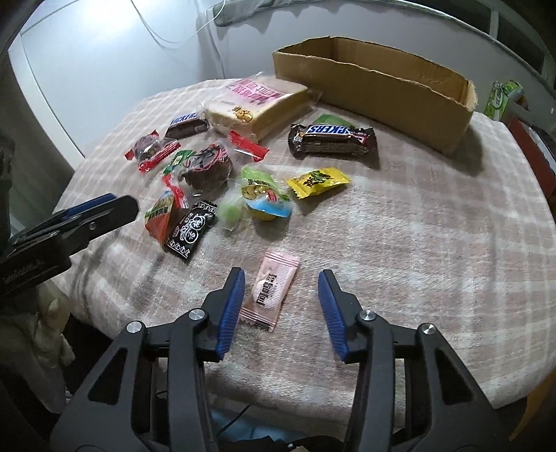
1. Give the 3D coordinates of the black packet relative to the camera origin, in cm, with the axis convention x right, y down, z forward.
(-6.4, 0.7, 14.9)
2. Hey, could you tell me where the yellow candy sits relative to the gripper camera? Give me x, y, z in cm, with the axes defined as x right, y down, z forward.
(2.9, -2.8, 15.2)
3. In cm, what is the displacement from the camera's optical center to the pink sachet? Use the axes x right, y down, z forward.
(-0.4, 4.3, 12.3)
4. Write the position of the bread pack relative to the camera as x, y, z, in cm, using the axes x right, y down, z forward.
(-2.3, -12.5, 20.0)
